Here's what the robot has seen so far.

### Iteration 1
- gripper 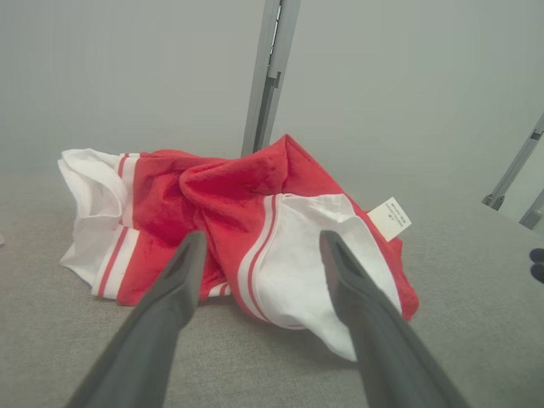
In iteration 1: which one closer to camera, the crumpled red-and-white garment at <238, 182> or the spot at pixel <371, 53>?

crumpled red-and-white garment at <238, 182>

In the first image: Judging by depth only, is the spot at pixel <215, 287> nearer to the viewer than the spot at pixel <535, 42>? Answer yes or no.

yes


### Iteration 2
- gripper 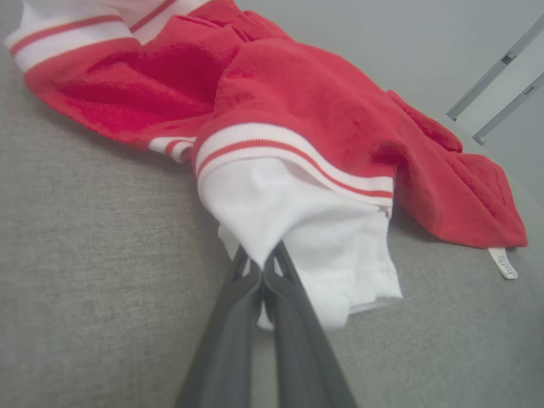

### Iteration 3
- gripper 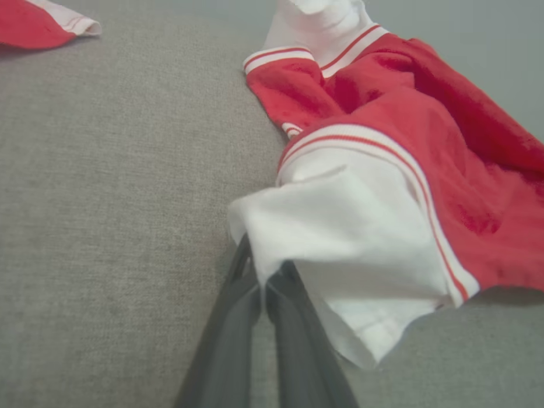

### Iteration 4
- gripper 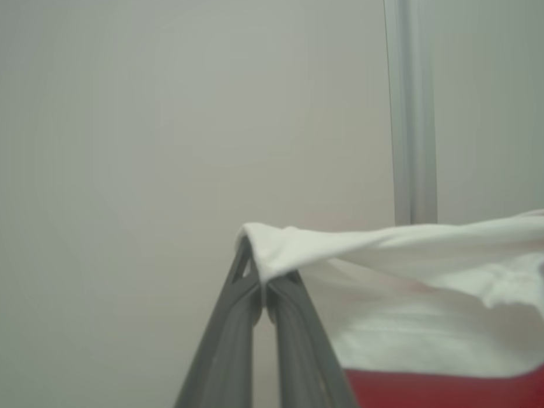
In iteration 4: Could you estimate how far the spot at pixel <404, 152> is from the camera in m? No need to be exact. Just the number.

0.35

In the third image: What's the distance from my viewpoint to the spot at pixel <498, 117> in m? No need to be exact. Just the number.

0.25

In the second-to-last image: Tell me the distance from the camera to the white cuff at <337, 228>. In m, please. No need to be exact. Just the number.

0.09

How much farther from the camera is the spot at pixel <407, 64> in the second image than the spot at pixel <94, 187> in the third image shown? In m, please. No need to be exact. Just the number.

0.69

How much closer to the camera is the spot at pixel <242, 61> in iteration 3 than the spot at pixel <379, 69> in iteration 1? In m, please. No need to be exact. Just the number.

0.44

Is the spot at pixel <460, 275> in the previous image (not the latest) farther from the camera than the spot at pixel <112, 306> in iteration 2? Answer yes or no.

yes

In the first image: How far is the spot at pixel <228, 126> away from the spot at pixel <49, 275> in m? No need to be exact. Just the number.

0.50

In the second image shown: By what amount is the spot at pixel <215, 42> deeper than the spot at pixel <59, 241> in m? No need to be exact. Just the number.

0.05

